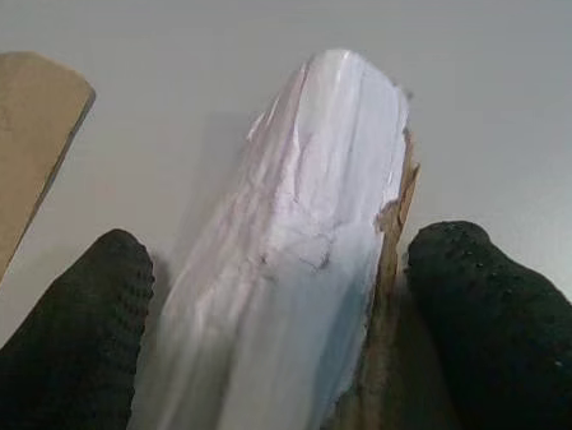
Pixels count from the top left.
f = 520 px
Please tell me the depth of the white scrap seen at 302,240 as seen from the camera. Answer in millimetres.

90

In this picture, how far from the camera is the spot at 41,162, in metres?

0.128

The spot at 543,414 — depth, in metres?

0.064

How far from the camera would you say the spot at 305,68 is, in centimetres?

11.8

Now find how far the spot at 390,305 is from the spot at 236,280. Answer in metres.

0.029

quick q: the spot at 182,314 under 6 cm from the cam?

No.

